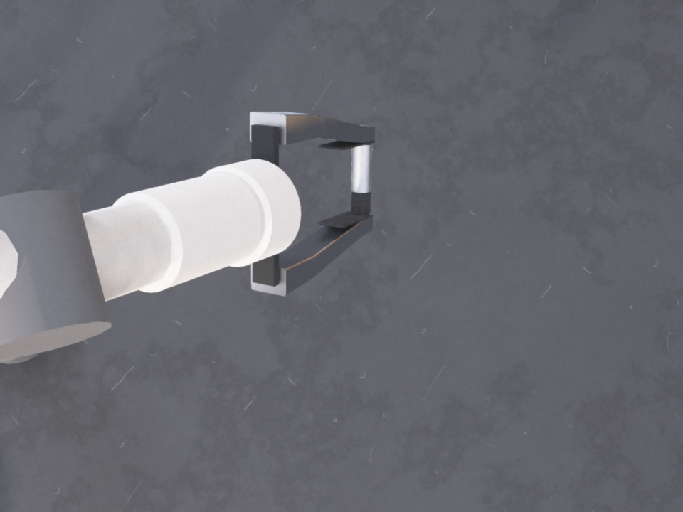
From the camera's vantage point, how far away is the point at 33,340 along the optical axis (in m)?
0.425

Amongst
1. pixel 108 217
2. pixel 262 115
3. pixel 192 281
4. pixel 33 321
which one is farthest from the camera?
pixel 192 281

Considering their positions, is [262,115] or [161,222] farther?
[262,115]

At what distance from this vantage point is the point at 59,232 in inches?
16.78

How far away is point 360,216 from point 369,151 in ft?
0.151

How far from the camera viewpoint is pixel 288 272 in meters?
0.603

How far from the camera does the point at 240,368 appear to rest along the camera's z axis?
80.3 cm

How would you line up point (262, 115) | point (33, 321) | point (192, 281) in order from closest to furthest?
point (33, 321)
point (262, 115)
point (192, 281)

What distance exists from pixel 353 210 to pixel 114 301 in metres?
0.241

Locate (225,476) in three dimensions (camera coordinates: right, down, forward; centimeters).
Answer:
(-9.3, 17.8, 78.9)

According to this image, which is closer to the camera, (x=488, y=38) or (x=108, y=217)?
(x=108, y=217)

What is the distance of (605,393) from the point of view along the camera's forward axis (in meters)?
0.802

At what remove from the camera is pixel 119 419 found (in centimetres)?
79.6

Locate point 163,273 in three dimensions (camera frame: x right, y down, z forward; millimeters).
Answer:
(-90, 9, 493)

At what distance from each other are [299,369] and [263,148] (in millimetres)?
272

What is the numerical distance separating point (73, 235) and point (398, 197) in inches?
17.02

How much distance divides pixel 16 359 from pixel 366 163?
32.7cm

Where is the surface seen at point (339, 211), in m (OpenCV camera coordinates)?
(-0.002, -0.038, 0.826)

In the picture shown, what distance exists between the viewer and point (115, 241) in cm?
45.8

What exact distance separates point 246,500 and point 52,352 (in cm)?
20.0

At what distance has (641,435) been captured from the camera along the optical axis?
0.796 meters

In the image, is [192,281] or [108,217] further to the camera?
[192,281]

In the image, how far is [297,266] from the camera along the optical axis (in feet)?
2.005
